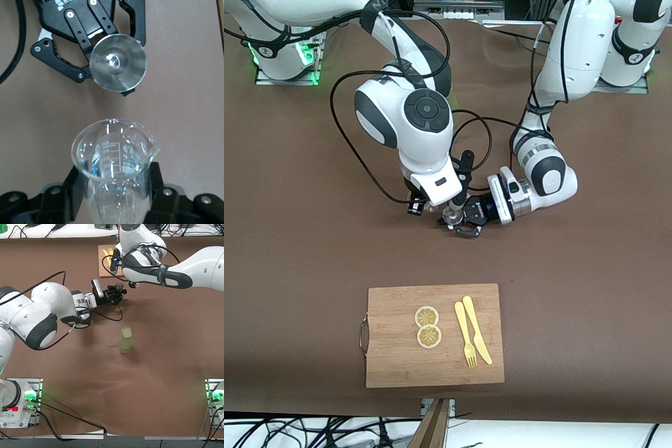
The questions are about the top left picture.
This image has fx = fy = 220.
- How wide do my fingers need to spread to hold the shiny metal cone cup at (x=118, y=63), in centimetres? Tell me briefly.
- The width across the shiny metal cone cup at (x=118, y=63) works out to 4.3 cm.
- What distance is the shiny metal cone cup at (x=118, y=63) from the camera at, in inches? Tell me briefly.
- The depth of the shiny metal cone cup at (x=118, y=63) is 6.8 in.
